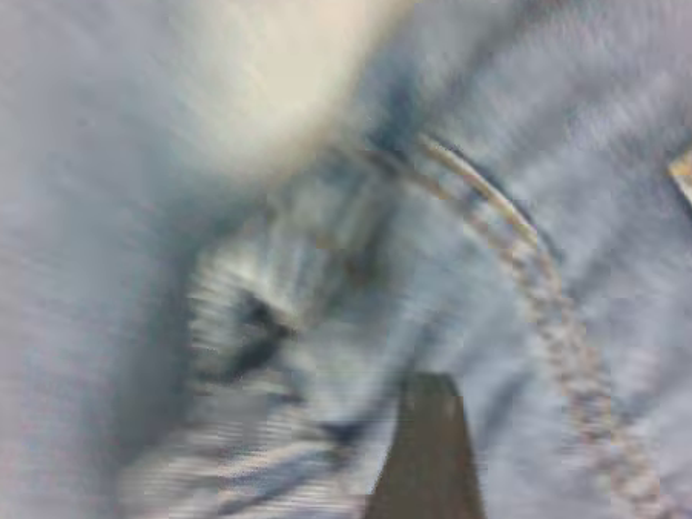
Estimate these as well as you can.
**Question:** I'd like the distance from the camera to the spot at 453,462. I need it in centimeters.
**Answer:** Maybe 10.2 centimeters.

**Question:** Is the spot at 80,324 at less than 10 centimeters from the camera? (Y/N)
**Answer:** N

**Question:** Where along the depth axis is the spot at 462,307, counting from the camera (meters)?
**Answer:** It's roughly 0.207 meters from the lens.

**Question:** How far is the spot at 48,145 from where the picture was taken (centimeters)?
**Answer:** Around 20.0 centimeters.

